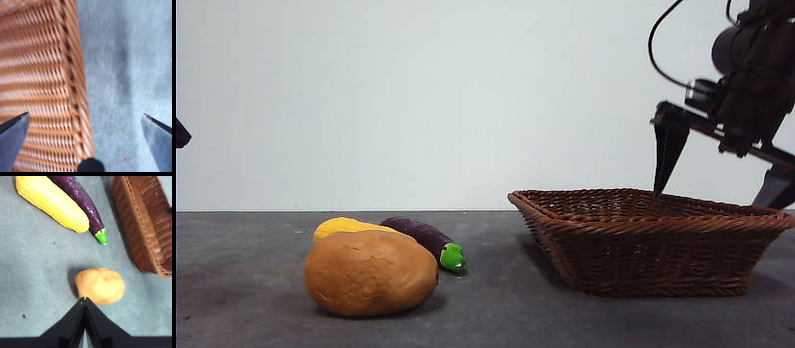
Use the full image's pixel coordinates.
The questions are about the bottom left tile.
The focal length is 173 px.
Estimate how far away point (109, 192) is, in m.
0.439
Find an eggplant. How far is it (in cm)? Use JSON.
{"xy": [80, 202], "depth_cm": 31.0}
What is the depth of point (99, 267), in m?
0.264
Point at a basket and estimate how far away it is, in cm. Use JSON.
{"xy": [149, 226], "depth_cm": 51.4}
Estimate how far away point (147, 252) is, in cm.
37.6
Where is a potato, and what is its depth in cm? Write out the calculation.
Position in the image: (100, 285)
Opposite edges: (100, 267), (100, 304)
Size in the image = 304 - 267 = 37 px
Physical size: about 5.5 cm
Depth = focal length * physical size / size in the image = 173 * 5.5 / 37 = 25.7 cm
